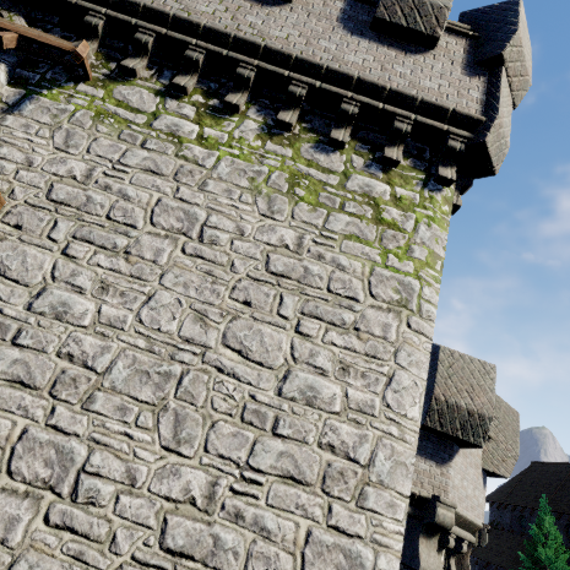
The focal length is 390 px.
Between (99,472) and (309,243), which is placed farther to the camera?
(309,243)

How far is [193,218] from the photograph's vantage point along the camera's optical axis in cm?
597

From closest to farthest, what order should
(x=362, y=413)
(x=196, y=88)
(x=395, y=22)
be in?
1. (x=362, y=413)
2. (x=196, y=88)
3. (x=395, y=22)

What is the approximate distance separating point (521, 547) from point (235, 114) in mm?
48542

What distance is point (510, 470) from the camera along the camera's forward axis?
428 inches

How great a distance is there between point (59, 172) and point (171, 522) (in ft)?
17.0

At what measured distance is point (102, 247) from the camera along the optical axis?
553 cm

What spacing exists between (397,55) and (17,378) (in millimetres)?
8368

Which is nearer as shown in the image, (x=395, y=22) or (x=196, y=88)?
(x=196, y=88)

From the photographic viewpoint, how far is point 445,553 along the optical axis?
9789 millimetres

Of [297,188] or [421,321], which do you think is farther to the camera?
[297,188]

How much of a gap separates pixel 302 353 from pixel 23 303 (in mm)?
3799

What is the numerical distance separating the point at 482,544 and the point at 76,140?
42.1ft

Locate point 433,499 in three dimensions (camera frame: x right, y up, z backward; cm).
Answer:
(299, -435, -840)

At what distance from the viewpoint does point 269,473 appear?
15.8ft

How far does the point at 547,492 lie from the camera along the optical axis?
4243 centimetres

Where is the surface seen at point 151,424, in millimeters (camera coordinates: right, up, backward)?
(-1643, -1696, -4764)

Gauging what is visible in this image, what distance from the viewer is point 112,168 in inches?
239

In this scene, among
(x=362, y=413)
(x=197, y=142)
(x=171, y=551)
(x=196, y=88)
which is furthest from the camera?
(x=196, y=88)

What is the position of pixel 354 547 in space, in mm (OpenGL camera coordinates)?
(781, -2988, -4678)

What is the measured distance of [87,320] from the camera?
201 inches

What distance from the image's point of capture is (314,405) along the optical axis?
17.1 ft

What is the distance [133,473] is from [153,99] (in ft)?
19.6
